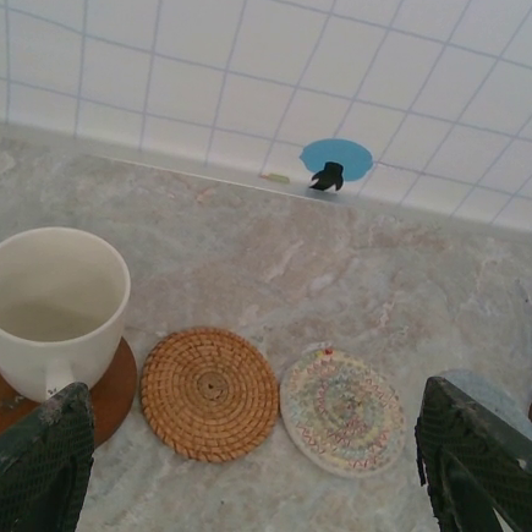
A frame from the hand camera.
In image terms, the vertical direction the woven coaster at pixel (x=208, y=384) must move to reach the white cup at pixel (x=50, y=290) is up.
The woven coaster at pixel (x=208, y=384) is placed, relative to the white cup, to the right in this shot.
